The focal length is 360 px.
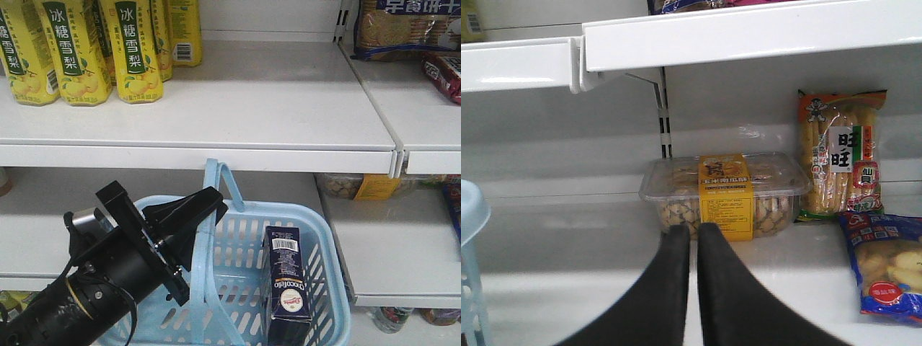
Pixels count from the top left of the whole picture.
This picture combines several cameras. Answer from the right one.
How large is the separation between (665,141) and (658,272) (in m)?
0.542

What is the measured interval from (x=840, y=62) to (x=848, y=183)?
0.612 ft

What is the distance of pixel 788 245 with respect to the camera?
505 mm

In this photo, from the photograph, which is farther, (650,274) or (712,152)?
(712,152)

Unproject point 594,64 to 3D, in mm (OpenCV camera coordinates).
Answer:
(-61, -61, 222)

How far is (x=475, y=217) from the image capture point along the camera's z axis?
23.5 cm

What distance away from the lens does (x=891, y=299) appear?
35.3cm

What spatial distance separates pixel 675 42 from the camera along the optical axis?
0.218m

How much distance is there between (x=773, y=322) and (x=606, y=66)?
0.633ft

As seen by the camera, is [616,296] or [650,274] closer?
[650,274]

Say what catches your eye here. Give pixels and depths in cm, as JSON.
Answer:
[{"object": "orange snack bag", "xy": [839, 152], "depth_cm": 54.2}, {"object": "blue bag", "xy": [889, 263], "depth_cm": 40.3}, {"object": "basket", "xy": [469, 217], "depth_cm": 23.1}, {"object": "yellow label", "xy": [724, 190], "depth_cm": 47.9}]

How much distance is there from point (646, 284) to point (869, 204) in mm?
534

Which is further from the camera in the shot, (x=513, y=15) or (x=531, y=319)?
(x=513, y=15)

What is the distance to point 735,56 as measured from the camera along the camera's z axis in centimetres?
21.6

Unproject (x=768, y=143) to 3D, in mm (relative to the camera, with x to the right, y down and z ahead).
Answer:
(129, -32, 610)

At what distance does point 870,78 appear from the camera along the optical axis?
560mm

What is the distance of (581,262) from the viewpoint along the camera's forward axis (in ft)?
1.671

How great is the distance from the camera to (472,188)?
250 millimetres
